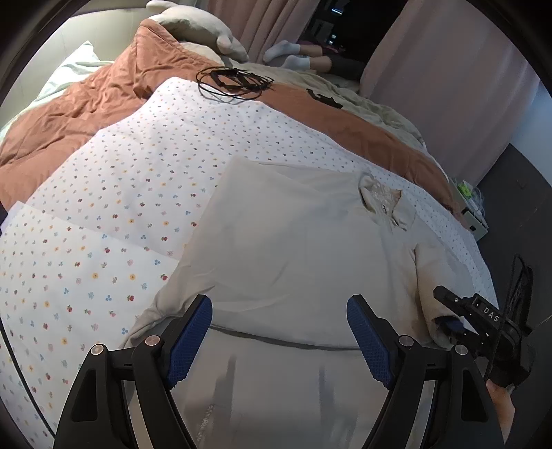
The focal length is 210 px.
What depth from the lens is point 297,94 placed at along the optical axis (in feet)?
1.752

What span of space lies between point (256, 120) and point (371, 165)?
332 mm

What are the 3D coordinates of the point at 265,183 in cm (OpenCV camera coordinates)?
(-2.0, -8.8, 32.6)

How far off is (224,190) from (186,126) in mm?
237

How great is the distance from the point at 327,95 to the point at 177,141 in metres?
0.639

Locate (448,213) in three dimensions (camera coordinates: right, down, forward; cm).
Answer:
(61.3, -9.3, 57.6)

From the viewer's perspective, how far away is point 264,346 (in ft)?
0.602

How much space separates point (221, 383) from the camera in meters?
0.148

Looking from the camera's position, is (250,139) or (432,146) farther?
(432,146)

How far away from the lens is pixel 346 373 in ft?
0.610

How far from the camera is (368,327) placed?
83 mm

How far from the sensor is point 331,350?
0.200 metres

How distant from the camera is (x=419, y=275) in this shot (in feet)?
0.966

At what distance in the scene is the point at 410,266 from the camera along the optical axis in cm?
32.0

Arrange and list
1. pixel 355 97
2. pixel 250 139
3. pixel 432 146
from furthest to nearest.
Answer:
pixel 432 146 > pixel 355 97 > pixel 250 139

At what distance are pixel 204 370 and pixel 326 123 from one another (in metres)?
0.607

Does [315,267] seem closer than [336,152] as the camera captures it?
Yes

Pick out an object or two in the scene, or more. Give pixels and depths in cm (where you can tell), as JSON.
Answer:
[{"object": "sleeve", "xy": [436, 273]}, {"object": "beige shirt", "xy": [293, 242], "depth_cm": 26.9}, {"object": "bed", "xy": [104, 213], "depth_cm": 20.9}]
